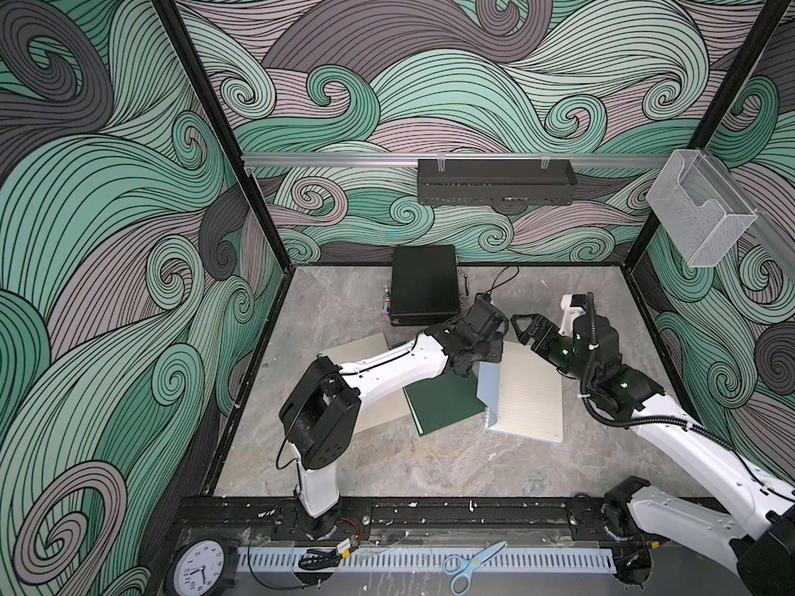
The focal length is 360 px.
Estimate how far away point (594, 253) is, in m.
1.26
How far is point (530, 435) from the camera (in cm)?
86.3
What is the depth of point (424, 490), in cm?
78.9
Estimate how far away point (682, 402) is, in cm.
94.9
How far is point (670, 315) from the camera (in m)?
1.07
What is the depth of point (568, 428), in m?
0.88
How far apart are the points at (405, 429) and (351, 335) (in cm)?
32.3
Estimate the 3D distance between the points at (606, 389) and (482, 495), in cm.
40.4
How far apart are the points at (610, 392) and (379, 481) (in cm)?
54.3
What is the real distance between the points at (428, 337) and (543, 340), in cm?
22.6
